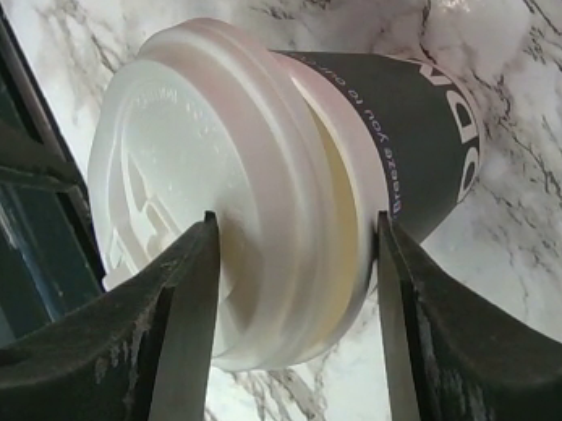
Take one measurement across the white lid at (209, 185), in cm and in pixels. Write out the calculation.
True size ≈ 8.3 cm
Opposite edges: (178, 26), (246, 367)
Size in pixels = sqrt((246 - 178)^2 + (367 - 26)^2) = 348 px
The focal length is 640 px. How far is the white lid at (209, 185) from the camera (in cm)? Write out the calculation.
Depth = focal length * true size / size in pixels = 640 * 8.3 / 348 = 15.3 cm
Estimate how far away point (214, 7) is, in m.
0.30
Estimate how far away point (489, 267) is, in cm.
24.4
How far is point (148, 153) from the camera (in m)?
0.16
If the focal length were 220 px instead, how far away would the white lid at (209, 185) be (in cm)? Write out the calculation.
Depth = focal length * true size / size in pixels = 220 * 8.3 / 348 = 5.2 cm
